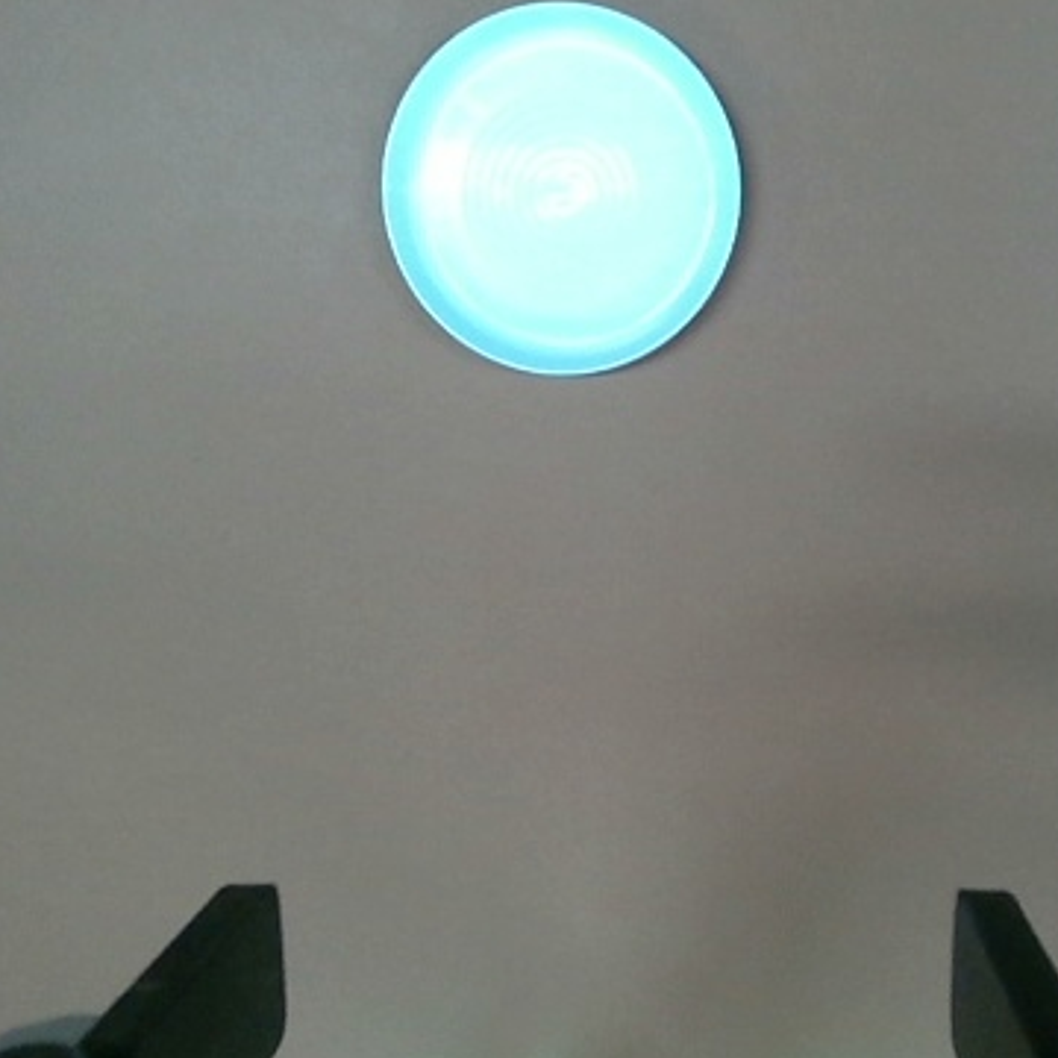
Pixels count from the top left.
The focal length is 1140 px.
**Question:** Determine the physical width of the light blue plate.
**Answer:** 184 mm.

